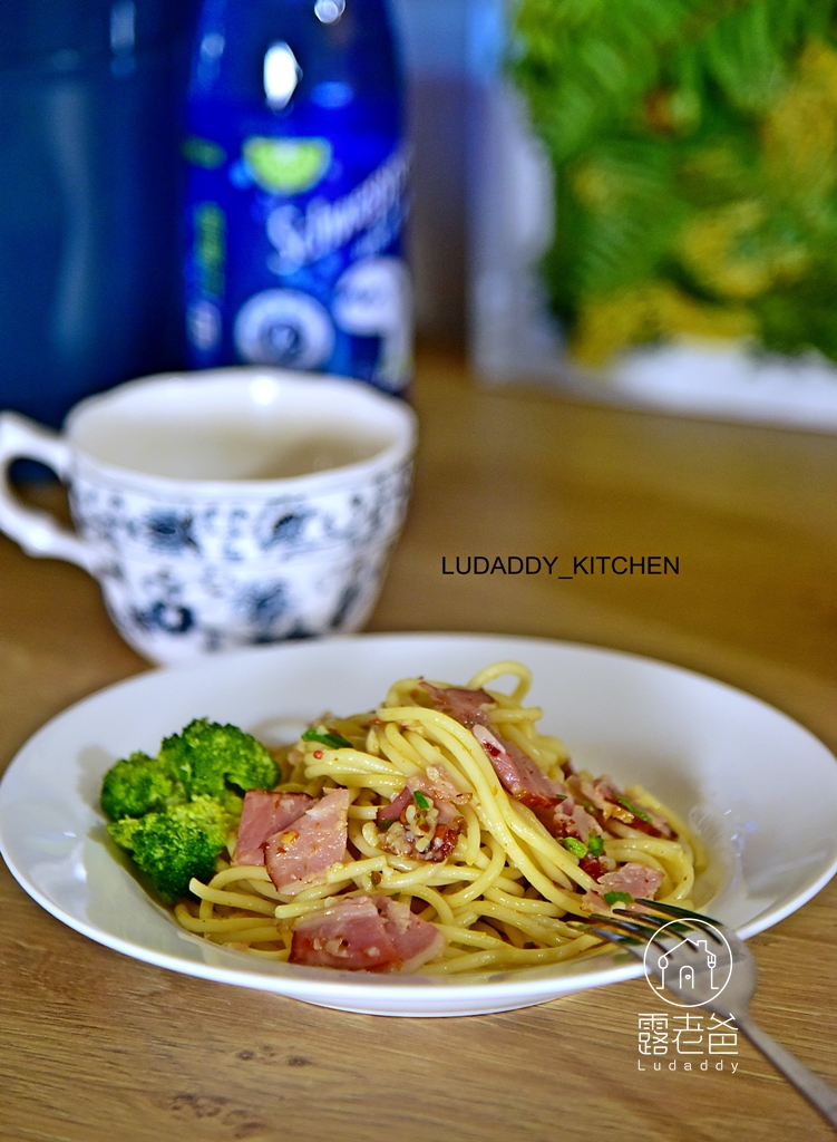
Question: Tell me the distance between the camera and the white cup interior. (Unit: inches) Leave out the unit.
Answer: 25.6

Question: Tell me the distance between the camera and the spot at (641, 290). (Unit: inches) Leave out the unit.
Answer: 31.3

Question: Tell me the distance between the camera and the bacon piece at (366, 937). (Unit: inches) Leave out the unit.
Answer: 18.3

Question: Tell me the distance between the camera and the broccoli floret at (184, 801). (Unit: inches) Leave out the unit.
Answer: 20.1

